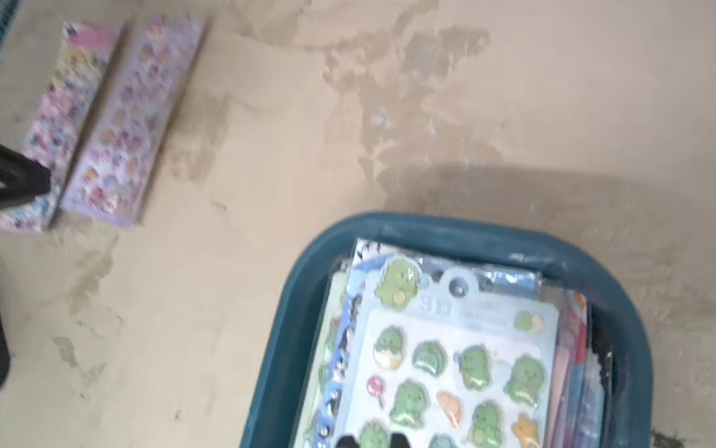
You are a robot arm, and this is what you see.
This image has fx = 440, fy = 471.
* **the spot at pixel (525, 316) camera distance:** 8in
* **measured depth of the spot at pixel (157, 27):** 18in
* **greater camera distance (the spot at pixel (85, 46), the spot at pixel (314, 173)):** the spot at pixel (85, 46)
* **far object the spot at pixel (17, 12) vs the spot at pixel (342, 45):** the spot at pixel (17, 12)
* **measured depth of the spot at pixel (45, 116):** 19in
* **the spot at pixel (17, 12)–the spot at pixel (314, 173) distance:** 22in
